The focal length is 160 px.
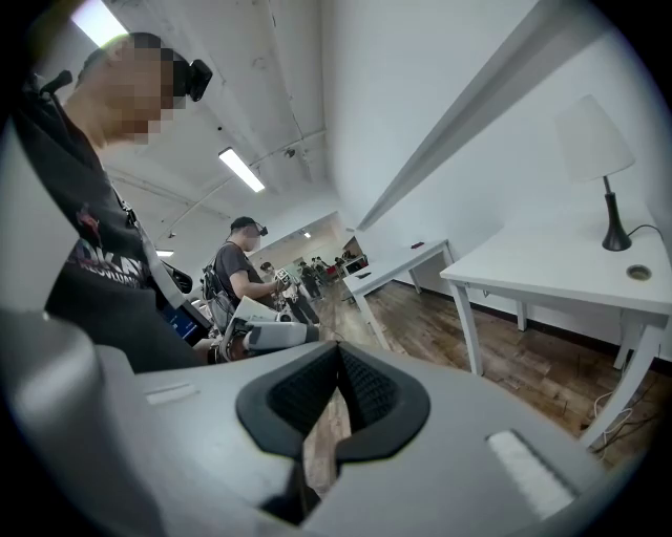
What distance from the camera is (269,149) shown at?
222.3 cm

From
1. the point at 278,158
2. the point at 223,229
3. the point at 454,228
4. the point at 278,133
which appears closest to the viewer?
the point at 454,228

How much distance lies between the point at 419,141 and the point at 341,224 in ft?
9.700

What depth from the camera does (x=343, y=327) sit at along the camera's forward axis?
2336 mm

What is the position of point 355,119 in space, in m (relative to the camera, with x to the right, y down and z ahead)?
(0.155, -1.400, 1.198)

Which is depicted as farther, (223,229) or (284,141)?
(223,229)

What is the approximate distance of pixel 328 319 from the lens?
9.838 feet

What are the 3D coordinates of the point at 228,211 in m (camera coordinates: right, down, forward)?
(-2.806, -1.347, 3.419)

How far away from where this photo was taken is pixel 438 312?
4.962ft

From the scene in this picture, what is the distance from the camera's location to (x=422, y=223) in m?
1.403

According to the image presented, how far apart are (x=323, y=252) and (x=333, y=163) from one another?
2710mm

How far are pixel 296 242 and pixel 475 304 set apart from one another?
4290 mm

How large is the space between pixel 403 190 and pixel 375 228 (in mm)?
1029

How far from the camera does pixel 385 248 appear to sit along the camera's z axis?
7.900 ft

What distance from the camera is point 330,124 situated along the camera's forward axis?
5.429 ft

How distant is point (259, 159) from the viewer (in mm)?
2280

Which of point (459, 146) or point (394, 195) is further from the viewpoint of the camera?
point (394, 195)
